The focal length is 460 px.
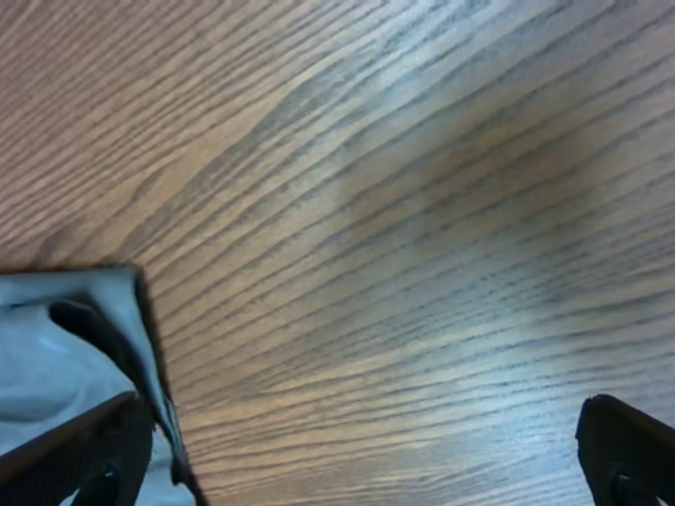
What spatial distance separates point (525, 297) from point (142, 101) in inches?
7.16

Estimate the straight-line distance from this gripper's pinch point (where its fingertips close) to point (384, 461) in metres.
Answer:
0.156

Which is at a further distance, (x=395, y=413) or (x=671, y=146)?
(x=395, y=413)

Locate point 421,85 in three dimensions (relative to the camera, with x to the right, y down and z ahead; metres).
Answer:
(0.031, -0.062, 0.166)

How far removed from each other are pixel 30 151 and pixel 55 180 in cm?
1.8

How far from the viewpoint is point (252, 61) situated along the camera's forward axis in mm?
181

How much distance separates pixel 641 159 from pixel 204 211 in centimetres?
17.7

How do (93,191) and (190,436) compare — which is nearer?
(93,191)

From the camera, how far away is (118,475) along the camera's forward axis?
0.282 ft

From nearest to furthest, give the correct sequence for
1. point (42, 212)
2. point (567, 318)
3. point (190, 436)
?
point (567, 318)
point (42, 212)
point (190, 436)

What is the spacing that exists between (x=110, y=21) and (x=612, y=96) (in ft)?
0.647

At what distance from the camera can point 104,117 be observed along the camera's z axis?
210mm

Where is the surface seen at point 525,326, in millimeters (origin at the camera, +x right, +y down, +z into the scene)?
(78, 31, 186)

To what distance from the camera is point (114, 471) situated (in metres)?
0.085

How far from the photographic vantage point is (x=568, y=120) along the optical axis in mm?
155

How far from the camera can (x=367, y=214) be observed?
189mm

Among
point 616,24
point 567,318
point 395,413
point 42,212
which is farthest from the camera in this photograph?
point 42,212

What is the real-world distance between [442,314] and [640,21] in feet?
0.414

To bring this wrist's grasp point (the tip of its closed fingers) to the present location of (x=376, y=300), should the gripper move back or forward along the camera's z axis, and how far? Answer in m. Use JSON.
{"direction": "forward", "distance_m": 0.107}

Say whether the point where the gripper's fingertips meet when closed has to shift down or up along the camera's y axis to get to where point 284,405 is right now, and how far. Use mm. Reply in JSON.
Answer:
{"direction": "down", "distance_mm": 44}

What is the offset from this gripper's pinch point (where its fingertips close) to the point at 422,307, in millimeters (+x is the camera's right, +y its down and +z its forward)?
(32, -11, 101)

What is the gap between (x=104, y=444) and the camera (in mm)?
81

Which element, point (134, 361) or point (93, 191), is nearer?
point (93, 191)

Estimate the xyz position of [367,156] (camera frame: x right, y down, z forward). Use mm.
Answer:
(12, -38, 181)

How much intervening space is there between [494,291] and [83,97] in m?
0.199

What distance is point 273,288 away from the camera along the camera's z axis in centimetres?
21.5

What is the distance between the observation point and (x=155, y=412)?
0.264 meters
